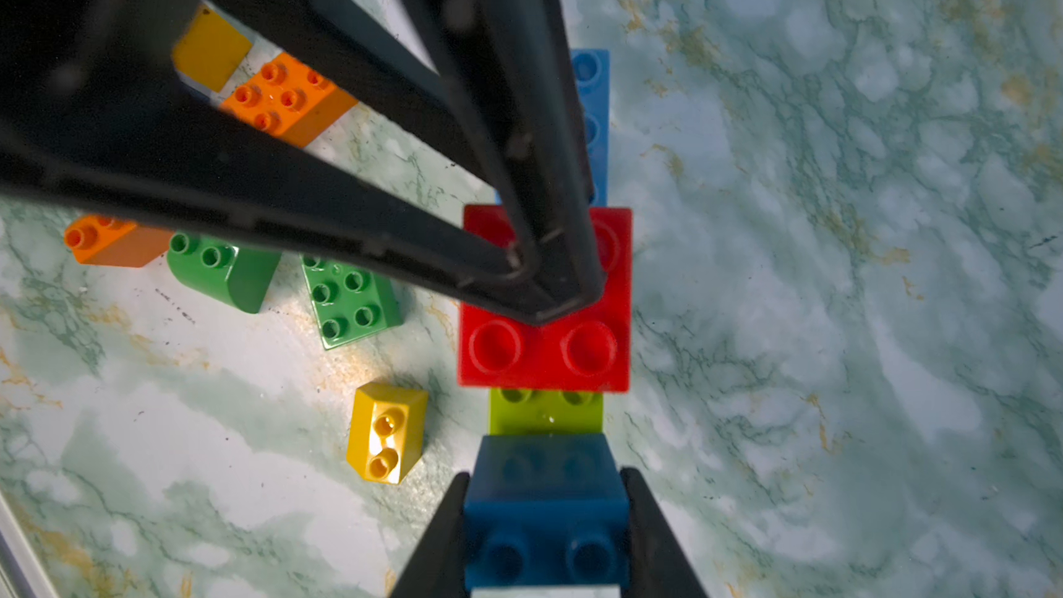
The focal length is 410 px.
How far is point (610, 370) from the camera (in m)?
0.08
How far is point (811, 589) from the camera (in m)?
0.19
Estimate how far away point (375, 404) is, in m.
0.18
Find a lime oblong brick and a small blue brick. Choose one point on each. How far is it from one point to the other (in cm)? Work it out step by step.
Lime oblong brick: at (524, 412), depth ≈ 10.7 cm
Small blue brick: at (545, 500), depth ≈ 8.1 cm
Gap in the image plane ≈ 0.8 cm
Depth gap = 10.7 - 8.1 = 2.6 cm
Total distance = sqrt(gap in the image plane^2 + depth gap^2) = sqrt(0.8^2 + 2.6^2) = 2.7 cm
